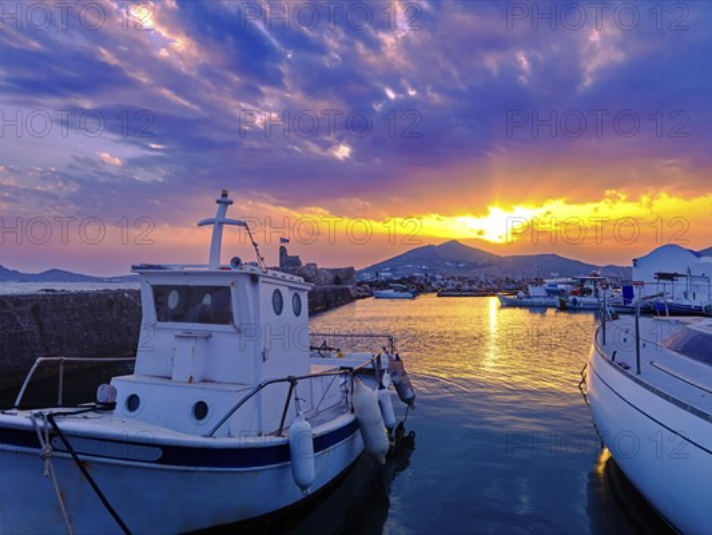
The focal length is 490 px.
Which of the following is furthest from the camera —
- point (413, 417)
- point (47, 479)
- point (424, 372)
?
point (424, 372)

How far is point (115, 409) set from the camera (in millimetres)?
8155

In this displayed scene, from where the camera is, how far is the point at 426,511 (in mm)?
8855

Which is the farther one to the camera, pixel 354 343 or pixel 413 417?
pixel 354 343

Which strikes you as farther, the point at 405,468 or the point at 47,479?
the point at 405,468

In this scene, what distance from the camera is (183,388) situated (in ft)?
25.8

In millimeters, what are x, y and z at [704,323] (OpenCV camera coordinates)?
(7050, 1126, 9714)

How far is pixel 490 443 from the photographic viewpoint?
12062 millimetres

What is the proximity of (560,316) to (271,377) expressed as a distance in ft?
172

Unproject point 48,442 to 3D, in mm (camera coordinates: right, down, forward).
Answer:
(-3725, 2119, 6058)

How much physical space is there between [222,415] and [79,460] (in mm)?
1973

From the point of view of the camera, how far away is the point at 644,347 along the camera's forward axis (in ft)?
36.0

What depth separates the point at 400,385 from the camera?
14.9m

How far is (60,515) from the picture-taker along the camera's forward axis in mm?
6324

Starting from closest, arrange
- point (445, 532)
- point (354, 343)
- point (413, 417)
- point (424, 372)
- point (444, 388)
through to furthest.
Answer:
1. point (445, 532)
2. point (413, 417)
3. point (444, 388)
4. point (424, 372)
5. point (354, 343)

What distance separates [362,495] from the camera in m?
9.77

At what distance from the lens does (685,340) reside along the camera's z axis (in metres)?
9.65

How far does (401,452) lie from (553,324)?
3684 centimetres

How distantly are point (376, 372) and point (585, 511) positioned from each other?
6337 mm

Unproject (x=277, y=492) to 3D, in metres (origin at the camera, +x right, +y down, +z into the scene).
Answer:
(-1.24, 3.54, 7.75)

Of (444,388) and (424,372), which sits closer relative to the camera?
(444,388)

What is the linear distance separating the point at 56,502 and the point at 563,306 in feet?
218

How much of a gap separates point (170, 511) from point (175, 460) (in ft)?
2.71
